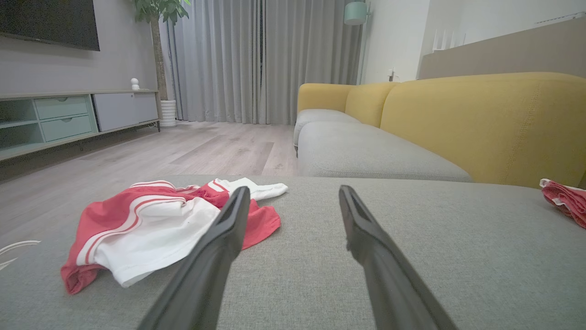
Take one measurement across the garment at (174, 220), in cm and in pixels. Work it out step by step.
Physical span ≈ 30.1 cm
Edges: (69, 255), (284, 185)
Span in pixels = √((284 − 69)² + (255 − 185)²) = 226 px
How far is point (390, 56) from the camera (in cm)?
231.1
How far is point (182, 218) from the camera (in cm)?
25.9
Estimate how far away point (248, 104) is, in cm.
371.7
